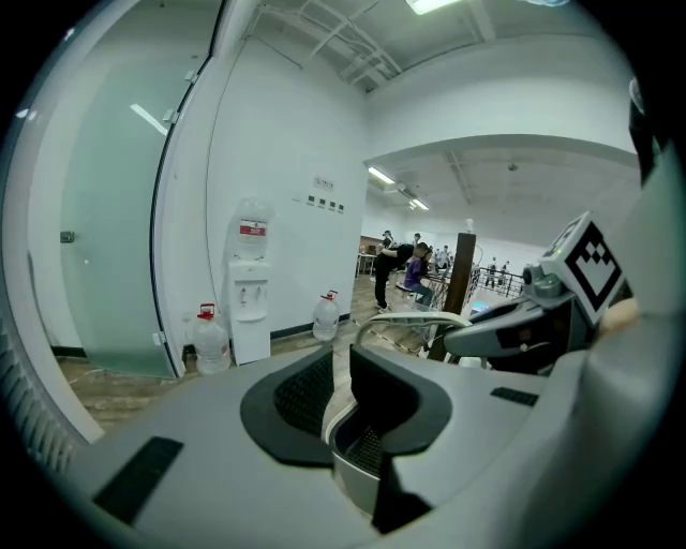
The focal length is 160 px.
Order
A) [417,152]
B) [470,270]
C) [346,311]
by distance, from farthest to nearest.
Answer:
[346,311]
[417,152]
[470,270]

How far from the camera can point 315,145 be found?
1.35 meters

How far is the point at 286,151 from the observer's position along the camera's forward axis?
1.19 m

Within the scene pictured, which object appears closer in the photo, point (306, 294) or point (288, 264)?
point (288, 264)

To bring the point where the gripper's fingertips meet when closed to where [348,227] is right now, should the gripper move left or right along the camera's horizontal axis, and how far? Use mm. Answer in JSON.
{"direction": "right", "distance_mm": 84}

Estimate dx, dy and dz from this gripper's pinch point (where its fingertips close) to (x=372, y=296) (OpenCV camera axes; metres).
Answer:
(0.640, 0.459, 3.170)

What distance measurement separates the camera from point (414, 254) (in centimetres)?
247.7

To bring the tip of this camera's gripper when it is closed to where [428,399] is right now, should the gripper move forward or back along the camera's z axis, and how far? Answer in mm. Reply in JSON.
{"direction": "back", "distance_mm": 59}

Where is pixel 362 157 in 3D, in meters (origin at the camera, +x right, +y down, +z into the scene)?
(0.273, -1.443, 1.774)

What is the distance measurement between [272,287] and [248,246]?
0.52 metres

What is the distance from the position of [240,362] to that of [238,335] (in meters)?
0.27

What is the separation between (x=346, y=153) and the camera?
1608 mm

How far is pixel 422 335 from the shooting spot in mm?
1935

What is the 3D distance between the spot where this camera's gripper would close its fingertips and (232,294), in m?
1.15

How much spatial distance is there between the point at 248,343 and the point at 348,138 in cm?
231.2

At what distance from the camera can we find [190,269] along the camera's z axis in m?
0.93

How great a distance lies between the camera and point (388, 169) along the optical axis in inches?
148.58

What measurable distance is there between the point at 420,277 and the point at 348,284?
4.547ft

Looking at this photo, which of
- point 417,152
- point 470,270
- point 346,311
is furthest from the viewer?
point 346,311

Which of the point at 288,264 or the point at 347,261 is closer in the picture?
the point at 288,264

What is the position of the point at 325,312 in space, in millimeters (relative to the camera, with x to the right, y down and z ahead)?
(-162, 421, 1628)

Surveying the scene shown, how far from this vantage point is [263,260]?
3.777 ft

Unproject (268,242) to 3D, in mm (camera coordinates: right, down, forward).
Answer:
(-557, -222, 1172)

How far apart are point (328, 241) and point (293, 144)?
3.350ft

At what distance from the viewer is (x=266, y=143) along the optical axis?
3.467ft

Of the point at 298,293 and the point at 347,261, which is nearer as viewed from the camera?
the point at 298,293

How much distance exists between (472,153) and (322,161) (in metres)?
3.42
